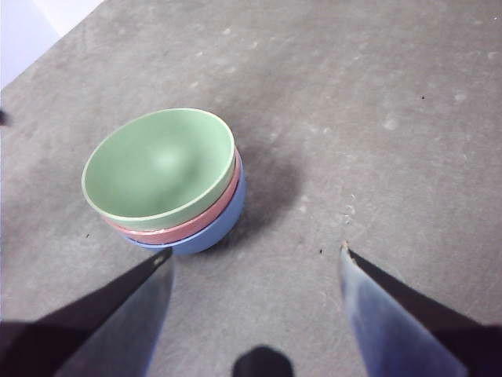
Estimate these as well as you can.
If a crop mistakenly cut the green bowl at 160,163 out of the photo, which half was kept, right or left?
right
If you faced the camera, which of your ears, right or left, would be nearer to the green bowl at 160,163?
right
